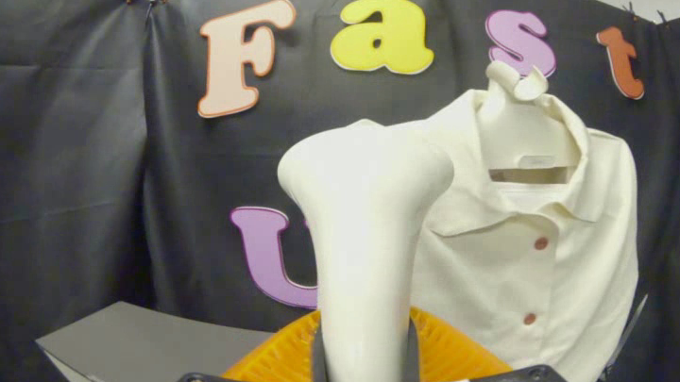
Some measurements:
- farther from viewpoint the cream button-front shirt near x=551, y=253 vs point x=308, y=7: point x=308, y=7
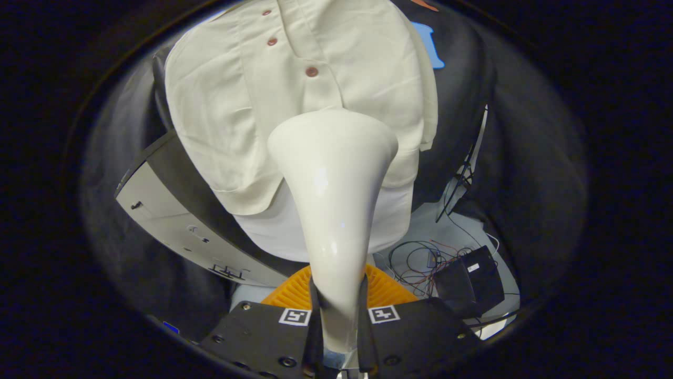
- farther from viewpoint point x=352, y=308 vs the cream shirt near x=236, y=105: the cream shirt near x=236, y=105
